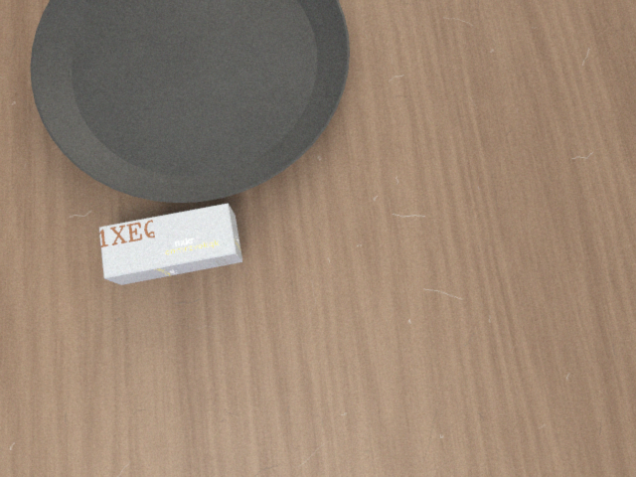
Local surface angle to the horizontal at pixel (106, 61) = 0 deg
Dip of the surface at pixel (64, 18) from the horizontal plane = 30 deg
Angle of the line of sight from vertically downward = 13 deg
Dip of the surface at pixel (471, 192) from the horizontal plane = 0 deg
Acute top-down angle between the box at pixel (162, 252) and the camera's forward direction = 80 deg
